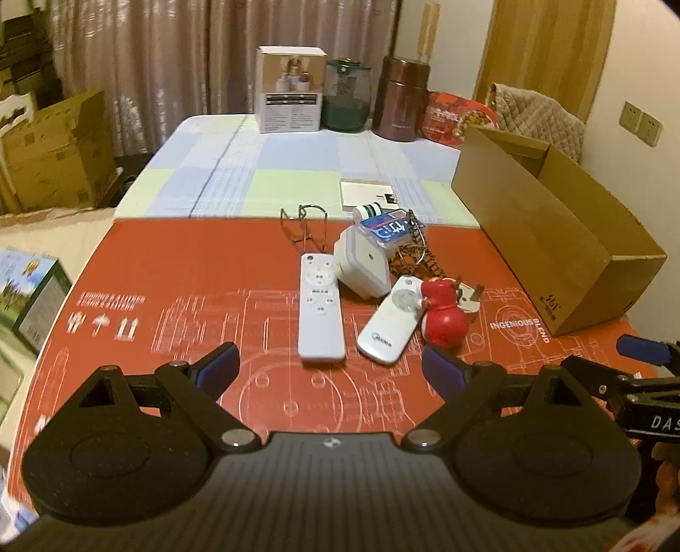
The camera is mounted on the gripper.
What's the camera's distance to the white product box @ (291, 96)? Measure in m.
It's 0.580 m away.
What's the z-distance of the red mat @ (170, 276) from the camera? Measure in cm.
32.5 cm or so.
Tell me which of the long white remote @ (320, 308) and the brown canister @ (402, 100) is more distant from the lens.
The brown canister sits farther back.
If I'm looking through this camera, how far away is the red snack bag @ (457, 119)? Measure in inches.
About 25.8 in.
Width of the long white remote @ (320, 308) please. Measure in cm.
About 3.8 cm.
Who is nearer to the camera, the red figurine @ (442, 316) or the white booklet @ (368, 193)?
The red figurine, it seems.
